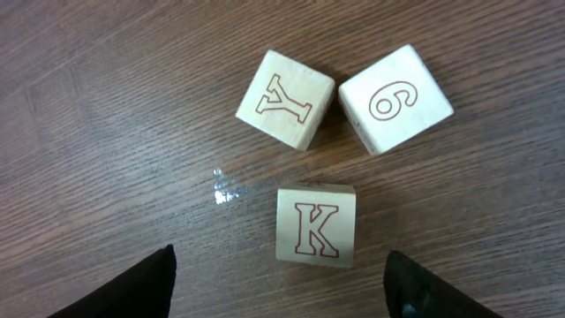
Kindly provide the distance between the spot at column 390, row 261 and the spot at column 551, row 68. In inches, please.
4.3 inches
Would you say the spot at column 263, row 140 sits under 3 inches away from the camera? Write 1 for yes and 0 for no.
0
How far do you reckon the spot at column 266, row 123 is from the spot at column 263, row 140 (inches)?
1.2 inches
Please determine how far apart the spot at column 274, row 53 and the spot at column 243, row 40 are. In inches, please.
1.7 inches
Depth to the spot at column 243, row 40, please. In inches, please.
5.8 inches
depth of the spot at column 390, row 261
In inches, please.
3.6 inches
